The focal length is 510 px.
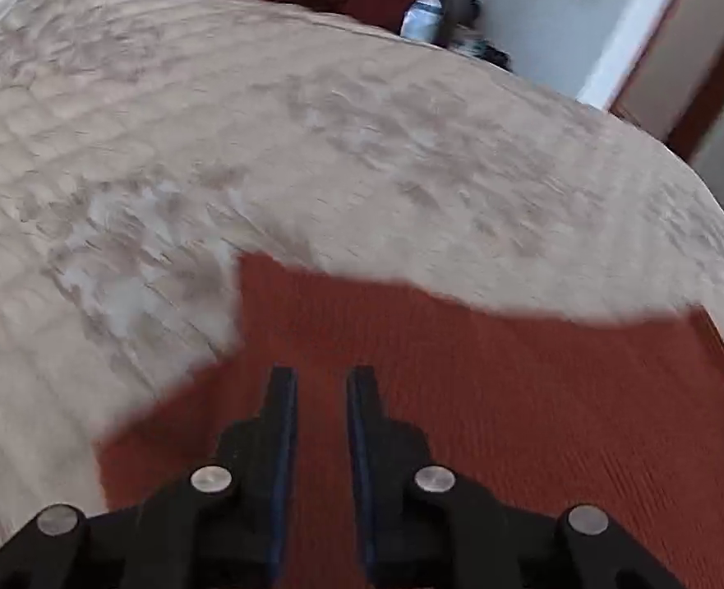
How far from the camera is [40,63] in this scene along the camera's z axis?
0.869 feet

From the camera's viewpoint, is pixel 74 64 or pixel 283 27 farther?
pixel 283 27

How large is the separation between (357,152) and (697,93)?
3.12 m

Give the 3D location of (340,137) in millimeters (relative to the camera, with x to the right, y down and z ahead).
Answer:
(-13, -100, 312)

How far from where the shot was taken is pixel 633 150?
50.5cm

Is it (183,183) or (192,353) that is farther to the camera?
(183,183)

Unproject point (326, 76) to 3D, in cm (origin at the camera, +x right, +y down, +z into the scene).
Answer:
(-2.5, -16.7, 36.3)

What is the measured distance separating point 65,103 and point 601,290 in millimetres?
357

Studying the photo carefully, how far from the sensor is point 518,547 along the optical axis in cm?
6.5

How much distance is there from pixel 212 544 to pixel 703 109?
3.30 meters

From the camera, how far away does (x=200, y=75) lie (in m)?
0.31

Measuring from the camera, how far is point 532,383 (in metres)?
0.21

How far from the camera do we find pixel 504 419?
180 millimetres

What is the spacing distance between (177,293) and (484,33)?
340.8 cm

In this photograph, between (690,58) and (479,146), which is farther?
(690,58)

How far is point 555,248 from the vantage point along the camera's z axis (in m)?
0.32

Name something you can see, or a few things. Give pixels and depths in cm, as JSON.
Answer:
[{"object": "quilted cream tablecloth", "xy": [38, 258], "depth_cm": 18.4}, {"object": "rust-red ribbed garment", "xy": [532, 423], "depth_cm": 18.4}]

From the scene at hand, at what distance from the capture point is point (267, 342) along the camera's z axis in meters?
0.18
